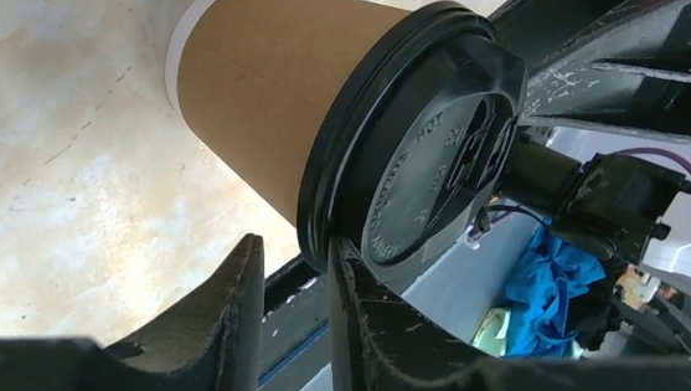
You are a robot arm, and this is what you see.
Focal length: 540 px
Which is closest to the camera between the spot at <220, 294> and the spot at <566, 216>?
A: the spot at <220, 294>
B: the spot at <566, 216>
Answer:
A
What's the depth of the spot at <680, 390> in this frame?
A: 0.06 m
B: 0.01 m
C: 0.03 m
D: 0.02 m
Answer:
C
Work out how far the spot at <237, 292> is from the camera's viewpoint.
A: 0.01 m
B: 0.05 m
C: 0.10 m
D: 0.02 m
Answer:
C
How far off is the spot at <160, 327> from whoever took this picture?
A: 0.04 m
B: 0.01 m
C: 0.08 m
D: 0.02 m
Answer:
C
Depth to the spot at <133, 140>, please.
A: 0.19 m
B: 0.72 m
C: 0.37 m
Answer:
A
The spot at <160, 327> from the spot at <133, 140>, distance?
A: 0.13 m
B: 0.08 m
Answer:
A
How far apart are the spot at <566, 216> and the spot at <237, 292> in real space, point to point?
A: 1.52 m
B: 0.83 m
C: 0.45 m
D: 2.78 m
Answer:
C
